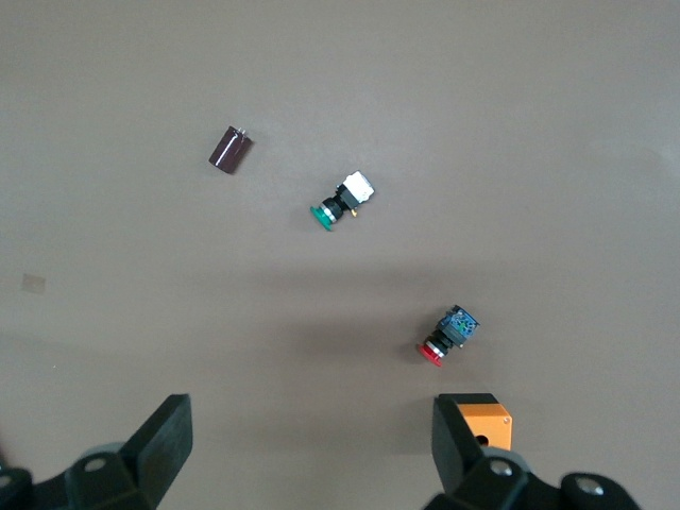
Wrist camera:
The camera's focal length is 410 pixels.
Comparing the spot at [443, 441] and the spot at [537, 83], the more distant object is the spot at [537, 83].
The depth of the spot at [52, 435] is 56.8 cm.
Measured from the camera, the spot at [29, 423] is 56.6 cm away.
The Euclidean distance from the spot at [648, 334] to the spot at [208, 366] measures 60.0 cm.
